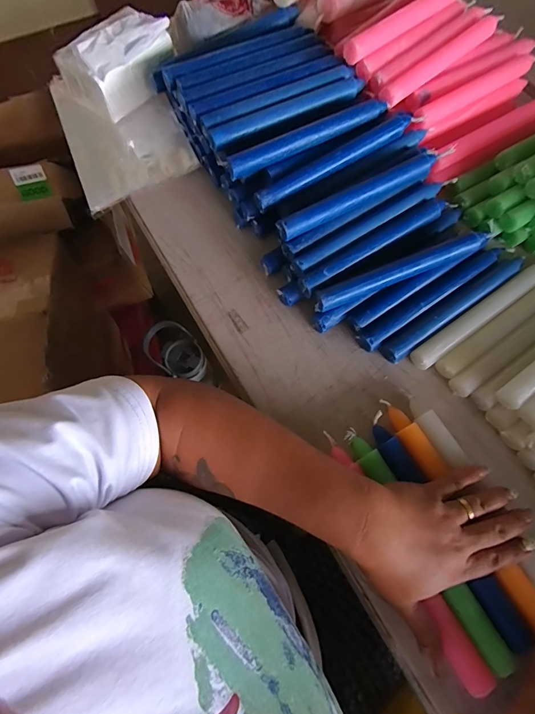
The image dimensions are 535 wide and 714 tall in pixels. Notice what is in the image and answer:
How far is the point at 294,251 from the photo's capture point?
38.0cm

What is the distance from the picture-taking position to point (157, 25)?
1.474 feet

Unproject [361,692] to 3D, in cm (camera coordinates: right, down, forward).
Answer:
(10.3, 36.8, 38.7)

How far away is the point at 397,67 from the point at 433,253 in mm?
248

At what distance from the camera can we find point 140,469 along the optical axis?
0.269m

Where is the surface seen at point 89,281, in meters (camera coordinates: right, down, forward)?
(-0.365, -0.155, 0.722)

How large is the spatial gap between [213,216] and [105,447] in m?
0.321

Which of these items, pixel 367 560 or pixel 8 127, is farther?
pixel 8 127

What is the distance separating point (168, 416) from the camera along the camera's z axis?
0.953 feet

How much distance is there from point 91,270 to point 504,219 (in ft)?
2.290

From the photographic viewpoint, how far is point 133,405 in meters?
0.277

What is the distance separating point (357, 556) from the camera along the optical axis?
26.0 cm

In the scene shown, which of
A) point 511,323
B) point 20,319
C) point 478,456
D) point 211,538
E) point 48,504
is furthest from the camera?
point 20,319

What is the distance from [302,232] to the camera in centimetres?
37.8

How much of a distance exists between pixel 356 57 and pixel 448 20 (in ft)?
0.502

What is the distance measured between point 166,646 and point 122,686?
2.5 cm

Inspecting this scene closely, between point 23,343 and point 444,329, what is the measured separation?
22.95 inches

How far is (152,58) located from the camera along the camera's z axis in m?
0.471

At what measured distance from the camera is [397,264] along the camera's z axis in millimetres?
370

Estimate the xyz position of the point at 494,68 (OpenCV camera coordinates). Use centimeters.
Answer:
(29.6, -37.6, 46.0)

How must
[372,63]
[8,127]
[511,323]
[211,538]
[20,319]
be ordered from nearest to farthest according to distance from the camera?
[211,538], [511,323], [372,63], [20,319], [8,127]

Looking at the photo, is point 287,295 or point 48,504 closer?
point 48,504

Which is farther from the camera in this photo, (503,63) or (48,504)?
(503,63)
